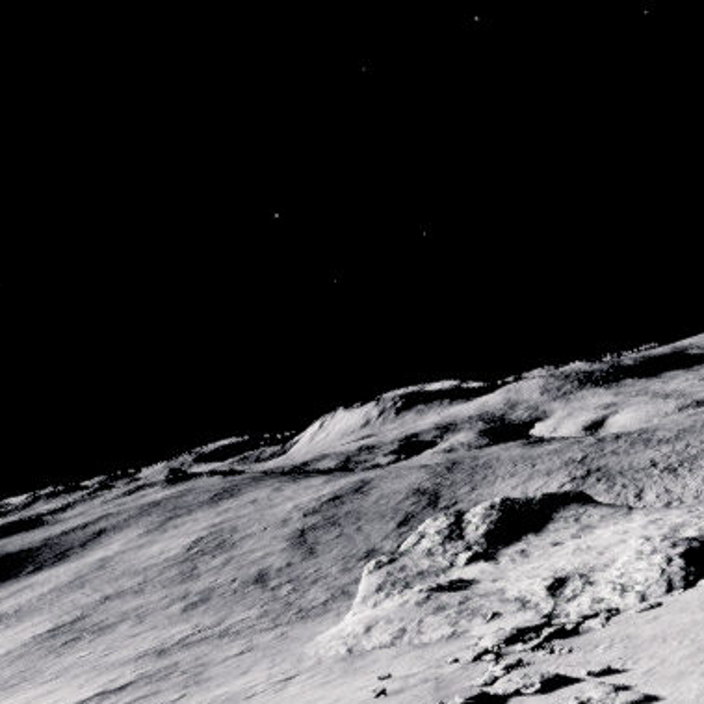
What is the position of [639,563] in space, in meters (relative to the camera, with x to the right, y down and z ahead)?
(11.41, 8.77, 24.19)

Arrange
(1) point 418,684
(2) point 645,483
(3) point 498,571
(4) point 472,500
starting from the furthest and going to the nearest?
1. (4) point 472,500
2. (2) point 645,483
3. (3) point 498,571
4. (1) point 418,684

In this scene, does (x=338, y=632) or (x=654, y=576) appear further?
(x=338, y=632)

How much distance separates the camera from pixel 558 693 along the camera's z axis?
42.0 ft

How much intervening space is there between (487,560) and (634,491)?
90.0ft

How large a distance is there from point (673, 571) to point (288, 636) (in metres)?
22.8

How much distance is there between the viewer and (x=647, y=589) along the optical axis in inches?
886

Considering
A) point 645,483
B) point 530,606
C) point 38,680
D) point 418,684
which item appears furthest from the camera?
point 645,483

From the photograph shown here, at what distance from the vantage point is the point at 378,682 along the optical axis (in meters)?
19.7

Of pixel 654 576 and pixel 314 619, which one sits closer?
pixel 654 576

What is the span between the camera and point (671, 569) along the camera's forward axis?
2290 cm

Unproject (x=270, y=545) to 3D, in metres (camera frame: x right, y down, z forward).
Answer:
(-10.70, 25.55, 73.08)

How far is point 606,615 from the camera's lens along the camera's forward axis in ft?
68.5

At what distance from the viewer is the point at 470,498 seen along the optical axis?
73255 mm

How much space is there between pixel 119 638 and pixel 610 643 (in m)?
44.3

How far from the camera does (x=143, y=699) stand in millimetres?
26349

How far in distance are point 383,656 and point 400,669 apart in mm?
3892

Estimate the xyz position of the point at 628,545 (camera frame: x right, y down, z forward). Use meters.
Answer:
(13.70, 10.05, 30.35)

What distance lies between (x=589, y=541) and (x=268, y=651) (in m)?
19.5

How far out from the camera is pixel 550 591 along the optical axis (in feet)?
87.1

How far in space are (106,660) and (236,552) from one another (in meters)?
34.1

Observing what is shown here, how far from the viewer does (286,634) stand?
36.2 m

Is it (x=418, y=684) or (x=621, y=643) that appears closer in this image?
(x=621, y=643)
